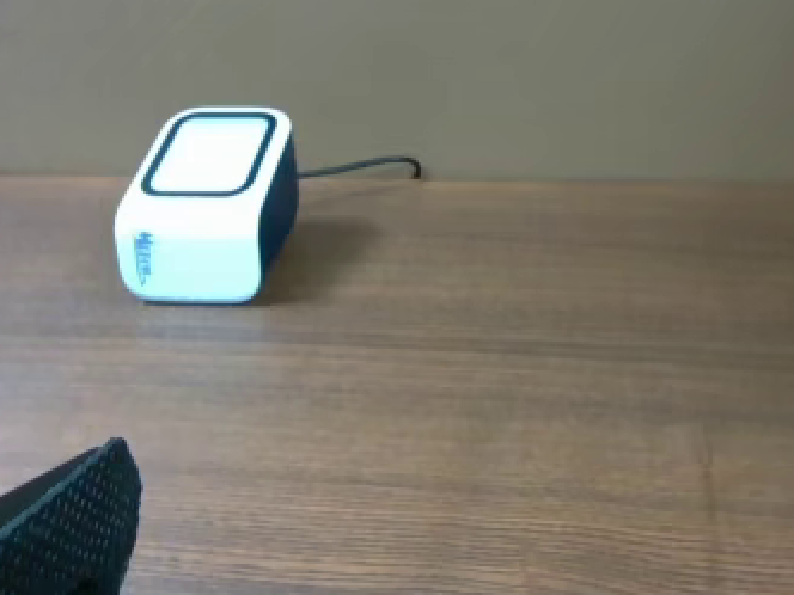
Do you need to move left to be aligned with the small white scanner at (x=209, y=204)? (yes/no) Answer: yes
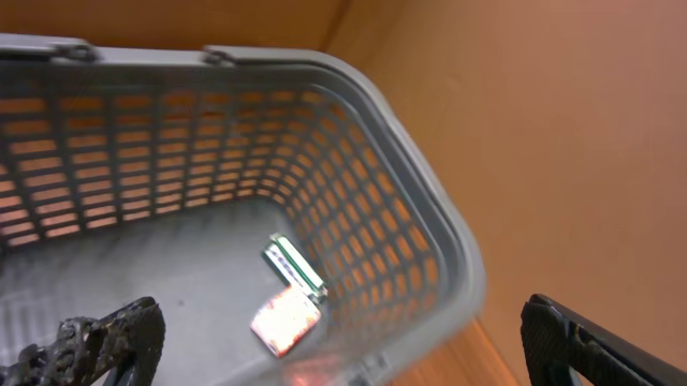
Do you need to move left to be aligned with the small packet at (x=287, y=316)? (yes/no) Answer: yes
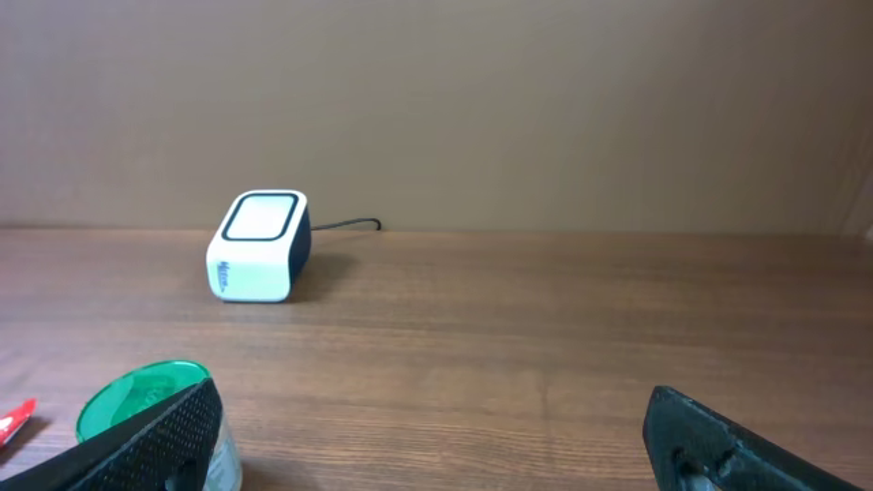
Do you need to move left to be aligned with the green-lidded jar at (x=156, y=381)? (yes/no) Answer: yes
